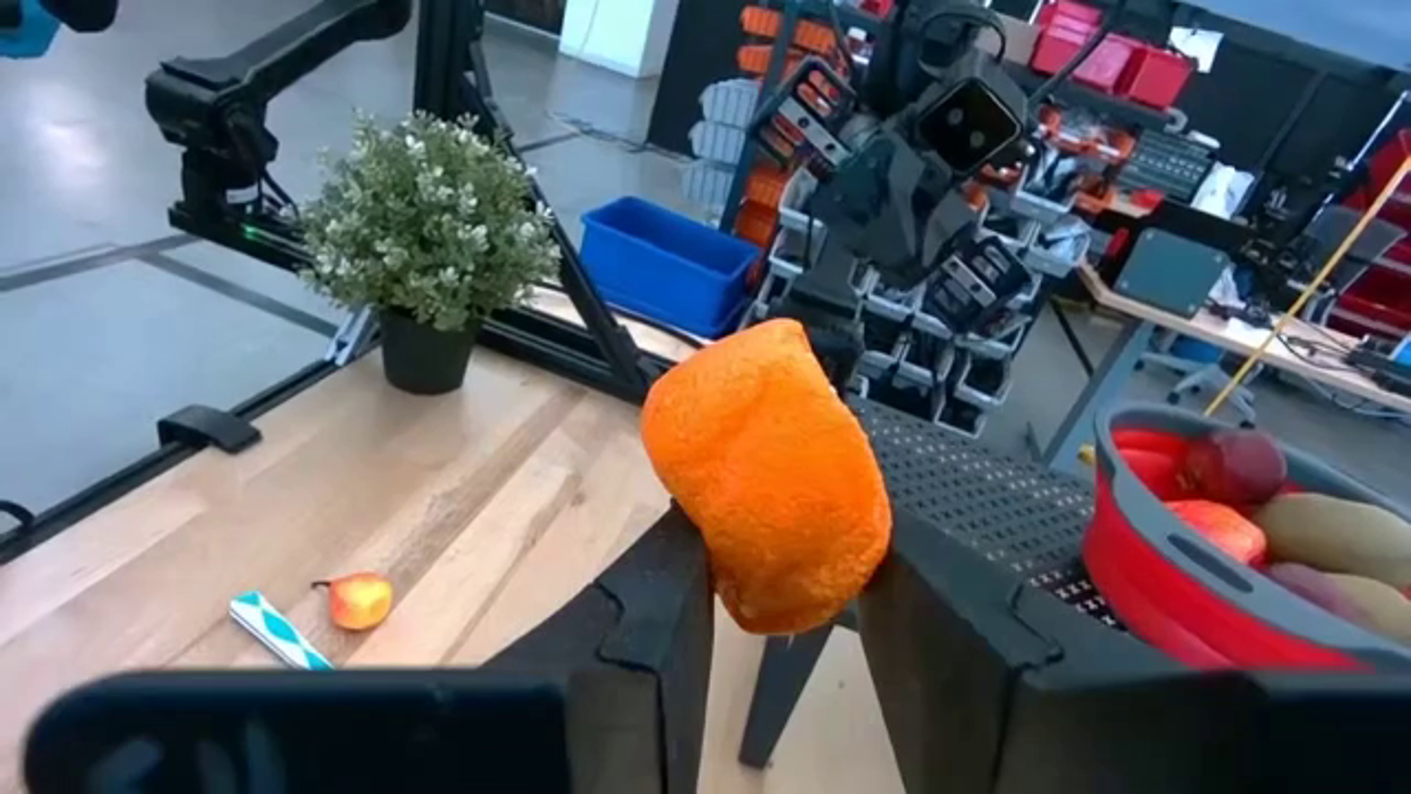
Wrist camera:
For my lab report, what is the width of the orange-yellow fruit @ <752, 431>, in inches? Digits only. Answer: 0.9
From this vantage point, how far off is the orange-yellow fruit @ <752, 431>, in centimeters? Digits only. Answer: 8.7
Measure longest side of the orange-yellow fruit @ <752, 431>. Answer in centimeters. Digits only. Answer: 3.7
